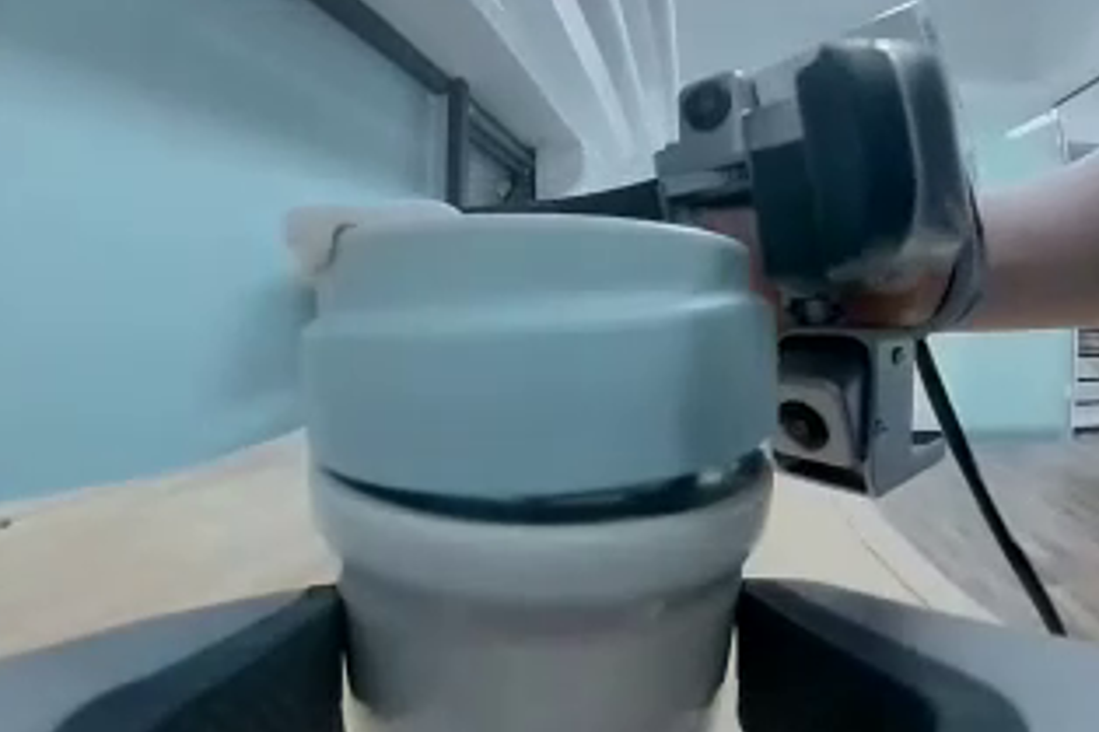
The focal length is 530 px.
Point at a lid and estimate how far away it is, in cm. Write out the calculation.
Position in the image: (481, 355)
Endpoints: (540, 218), (540, 495)
Size in the image = 495 − 218 = 277 px
Physical size ≈ 3.3 cm
Distance = focal length × physical size ÷ size in the image = 530 × 3.3 ÷ 277 = 6.3 cm
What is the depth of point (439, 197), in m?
1.895
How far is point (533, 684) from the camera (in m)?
0.066
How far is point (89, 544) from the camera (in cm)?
32.5
